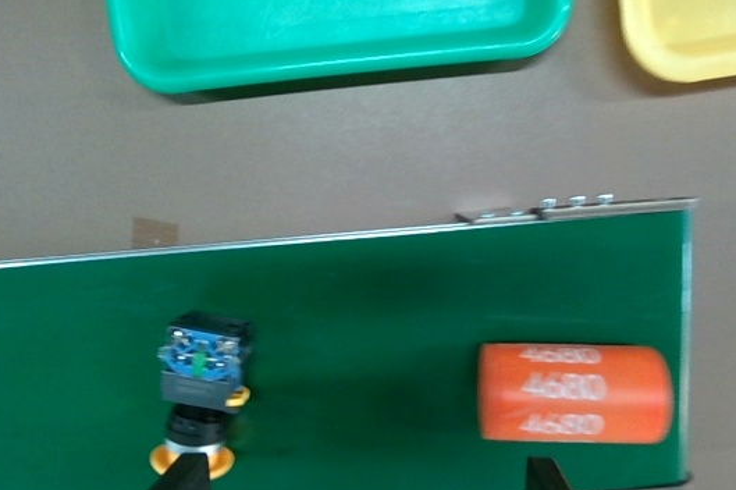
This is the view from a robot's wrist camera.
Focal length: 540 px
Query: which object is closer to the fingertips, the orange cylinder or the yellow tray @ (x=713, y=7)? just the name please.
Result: the orange cylinder
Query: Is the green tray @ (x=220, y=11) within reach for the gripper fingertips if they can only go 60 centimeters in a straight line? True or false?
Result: true
